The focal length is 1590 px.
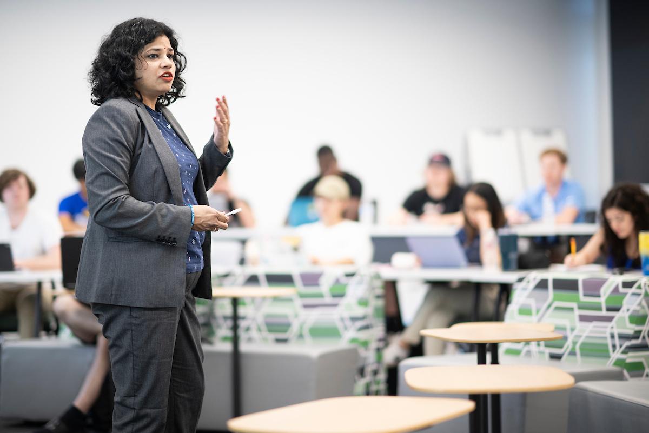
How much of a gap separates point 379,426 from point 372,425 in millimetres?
21

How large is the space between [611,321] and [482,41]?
12858 mm

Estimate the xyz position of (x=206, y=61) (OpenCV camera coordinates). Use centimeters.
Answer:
(-119, -156, 1602)

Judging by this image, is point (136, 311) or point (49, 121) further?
point (49, 121)

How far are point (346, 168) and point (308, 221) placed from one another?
14.4ft

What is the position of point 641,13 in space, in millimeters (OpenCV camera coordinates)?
(3162, -2027, 15830)

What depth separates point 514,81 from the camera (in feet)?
60.0

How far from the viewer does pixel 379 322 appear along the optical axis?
7168 mm

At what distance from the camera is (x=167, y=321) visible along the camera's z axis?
3.61 meters

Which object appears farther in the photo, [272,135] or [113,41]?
[272,135]

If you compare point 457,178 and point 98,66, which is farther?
point 457,178

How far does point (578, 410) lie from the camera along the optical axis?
15.0 ft

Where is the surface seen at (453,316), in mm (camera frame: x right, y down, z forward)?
(645, 500, 7938)

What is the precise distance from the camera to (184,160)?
383cm

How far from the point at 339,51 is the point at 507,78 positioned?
89.1 inches

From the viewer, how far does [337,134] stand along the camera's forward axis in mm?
17037

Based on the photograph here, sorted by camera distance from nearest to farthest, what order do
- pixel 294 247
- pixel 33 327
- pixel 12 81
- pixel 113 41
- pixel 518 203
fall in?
pixel 113 41
pixel 33 327
pixel 294 247
pixel 518 203
pixel 12 81

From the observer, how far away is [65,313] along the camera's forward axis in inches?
275

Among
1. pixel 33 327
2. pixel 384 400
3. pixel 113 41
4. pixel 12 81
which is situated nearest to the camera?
pixel 384 400

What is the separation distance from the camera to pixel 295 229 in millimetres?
11474

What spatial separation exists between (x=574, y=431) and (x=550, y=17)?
47.3 ft

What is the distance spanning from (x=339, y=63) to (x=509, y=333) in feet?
42.5

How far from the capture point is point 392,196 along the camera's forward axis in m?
17.3
